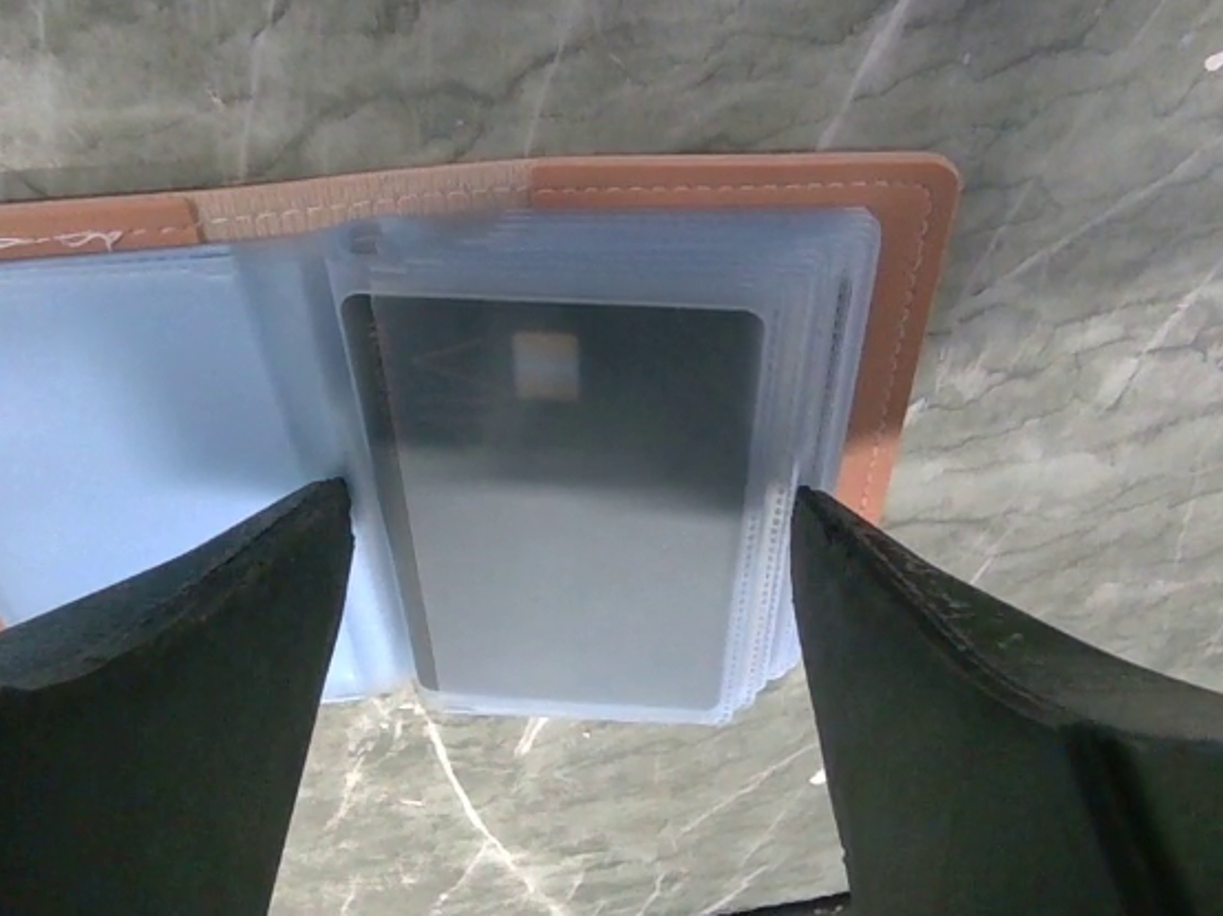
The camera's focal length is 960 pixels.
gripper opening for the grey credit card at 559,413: 2.1 inches
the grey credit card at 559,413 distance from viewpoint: 5.1 inches
